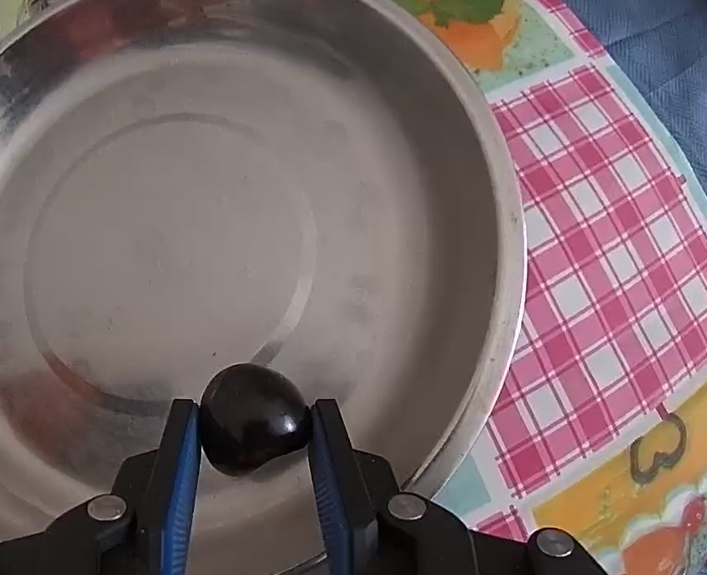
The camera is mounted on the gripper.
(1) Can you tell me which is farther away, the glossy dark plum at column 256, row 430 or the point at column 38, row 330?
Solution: Looks like the point at column 38, row 330.
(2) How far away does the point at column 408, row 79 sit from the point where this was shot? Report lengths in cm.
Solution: Somewhere near 15.9cm.
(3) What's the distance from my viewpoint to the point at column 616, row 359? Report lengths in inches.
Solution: About 6.2in from the camera.
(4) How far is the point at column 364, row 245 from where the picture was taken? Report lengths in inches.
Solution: 6.6in or so.
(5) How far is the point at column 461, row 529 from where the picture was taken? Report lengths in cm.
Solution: Approximately 7.3cm.
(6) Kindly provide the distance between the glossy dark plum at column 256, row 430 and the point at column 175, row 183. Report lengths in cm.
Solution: ~10.8cm
